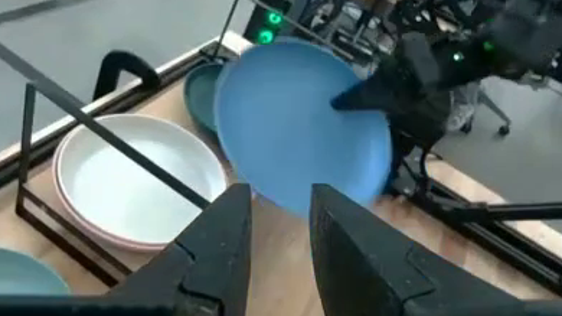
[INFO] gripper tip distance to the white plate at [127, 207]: 43 cm
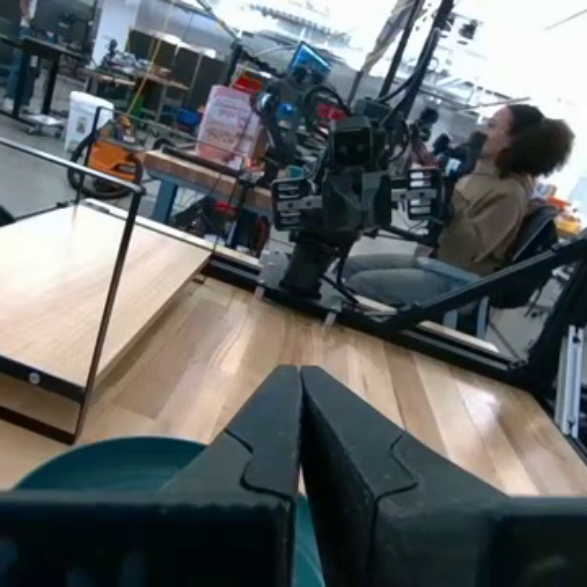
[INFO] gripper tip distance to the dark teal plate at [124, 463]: 25 cm
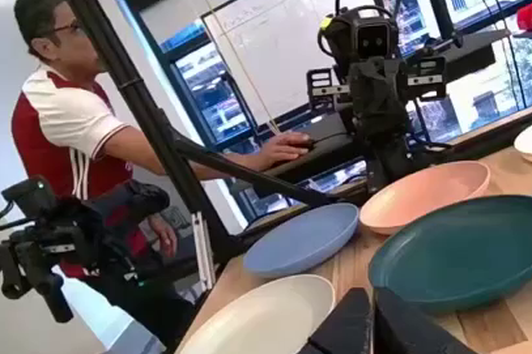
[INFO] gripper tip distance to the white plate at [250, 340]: 42 cm
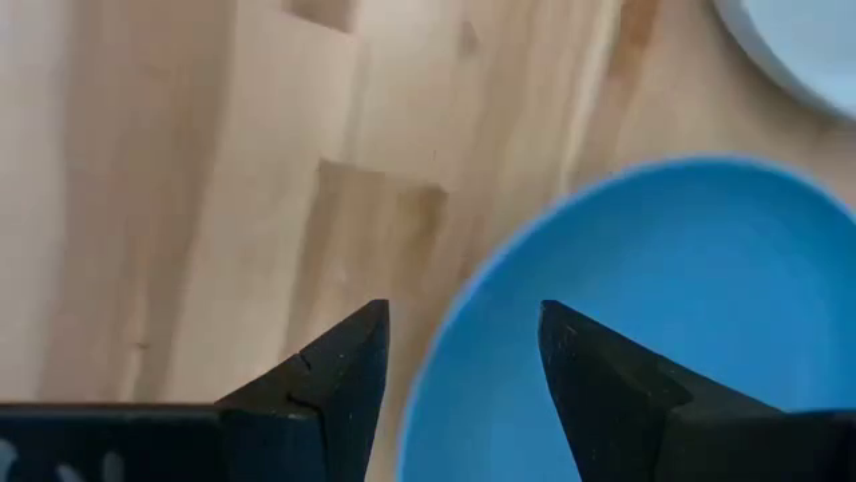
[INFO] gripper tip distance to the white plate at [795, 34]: 19 cm
